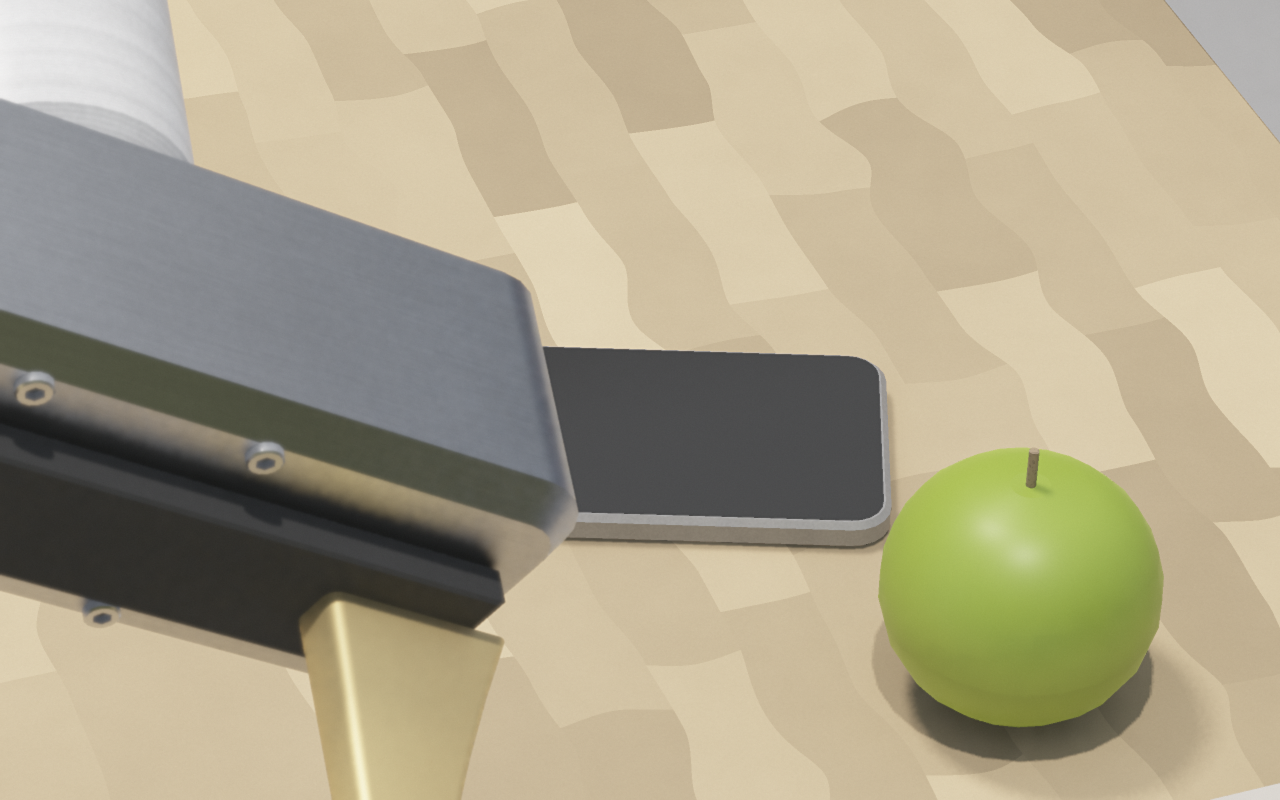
Along the viewing direction, how far away is pixel (x=733, y=511)?
A. 318.2 cm
B. 187.8 cm
C. 110.8 cm
Answer:
C.
Between pixel (x=307, y=187) and pixel (x=1265, y=760), what's closest to the camera?
A. pixel (x=307, y=187)
B. pixel (x=1265, y=760)
Answer:
B.
does pixel (x=568, y=439) exceed 190 cm in distance from the camera
A. Yes
B. No
Answer:
B.
